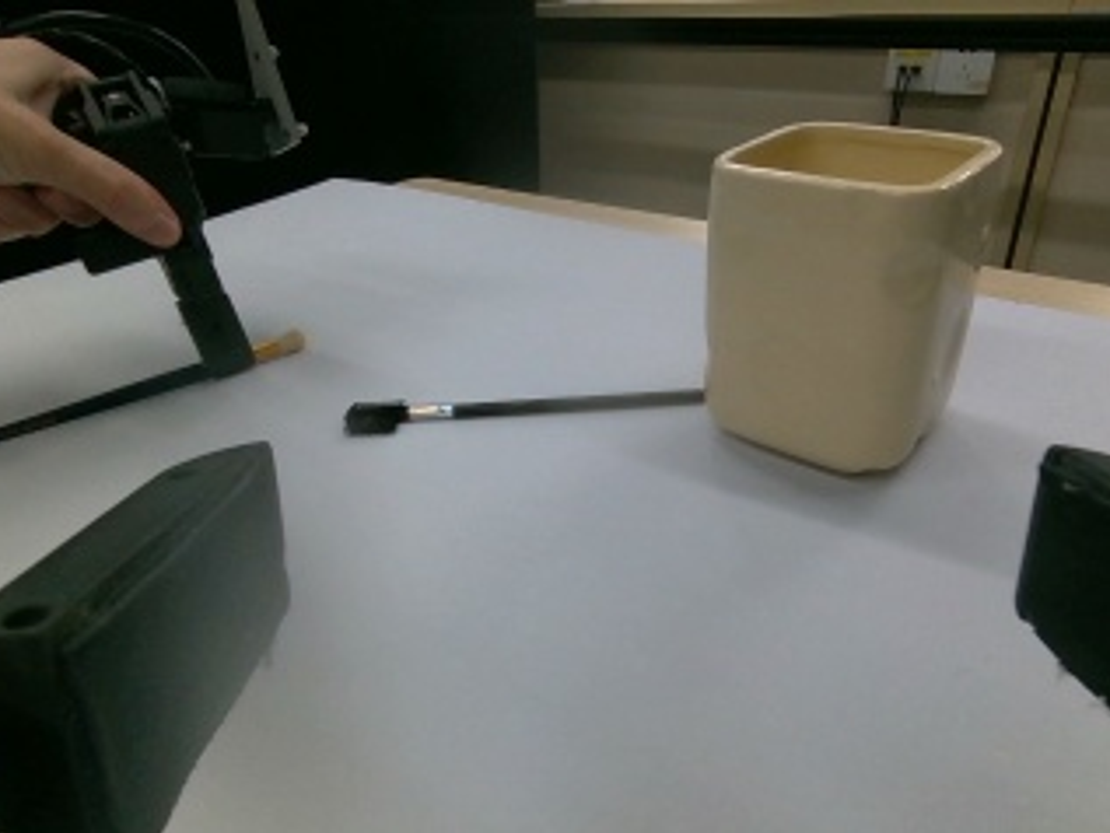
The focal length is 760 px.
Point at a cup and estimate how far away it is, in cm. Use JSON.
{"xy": [852, 204], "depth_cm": 23.2}
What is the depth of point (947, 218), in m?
0.23
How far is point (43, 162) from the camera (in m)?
0.29
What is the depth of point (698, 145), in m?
1.63
